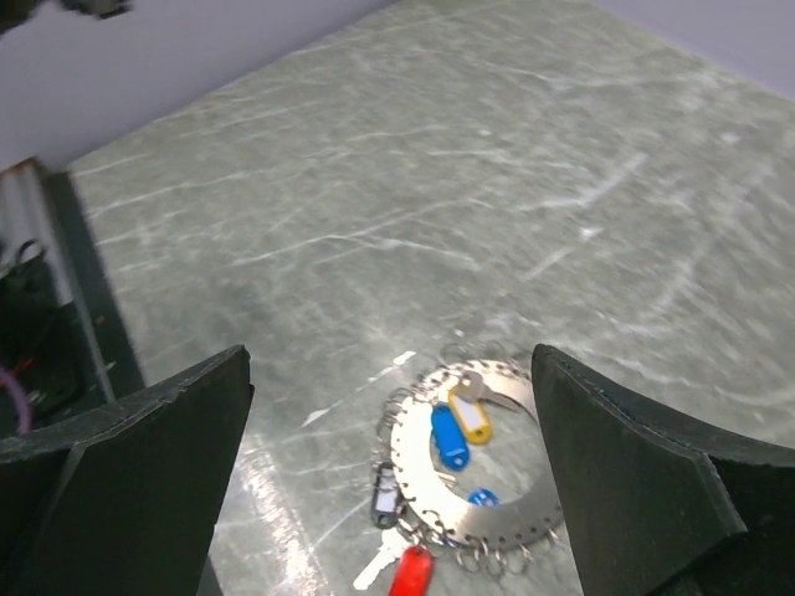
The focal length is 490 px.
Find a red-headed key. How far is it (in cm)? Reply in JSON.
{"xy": [410, 575], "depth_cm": 32.6}
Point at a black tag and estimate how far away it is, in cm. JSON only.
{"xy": [383, 496], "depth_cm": 36.0}
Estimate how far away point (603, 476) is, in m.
0.095
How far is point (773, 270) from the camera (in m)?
0.416
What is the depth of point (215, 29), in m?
0.660
